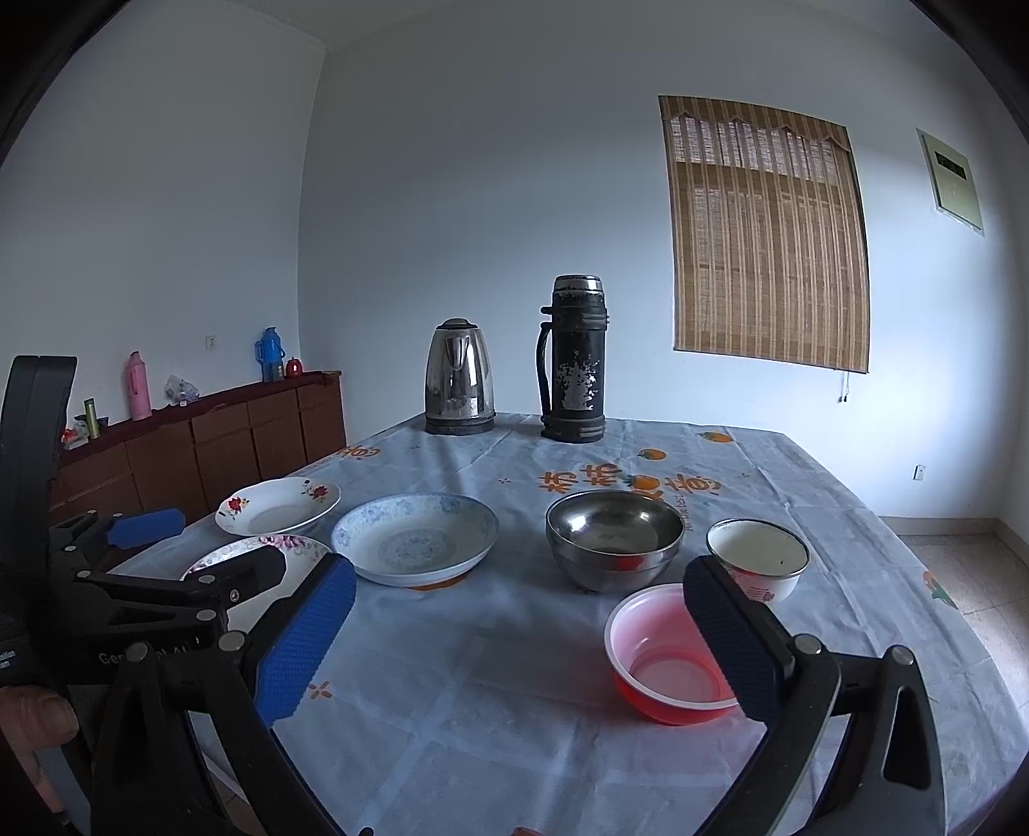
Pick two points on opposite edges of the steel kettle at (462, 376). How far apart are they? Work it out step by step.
True size ≈ 14.6 cm
Opposite edges: (426, 376), (491, 376)
Apparent size = 491 - 426 = 65 px
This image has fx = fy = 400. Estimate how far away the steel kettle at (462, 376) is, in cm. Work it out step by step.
Distance = focal length · true size / apparent size = 400 · 14.6 / 65 = 89.8 cm
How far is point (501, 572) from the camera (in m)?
0.367
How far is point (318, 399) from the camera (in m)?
2.365
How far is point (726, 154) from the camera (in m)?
1.467
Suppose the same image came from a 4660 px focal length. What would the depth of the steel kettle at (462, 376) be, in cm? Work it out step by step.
Distance = focal length · true size / apparent size = 4660 · 14.6 / 65 = 1046.7 cm
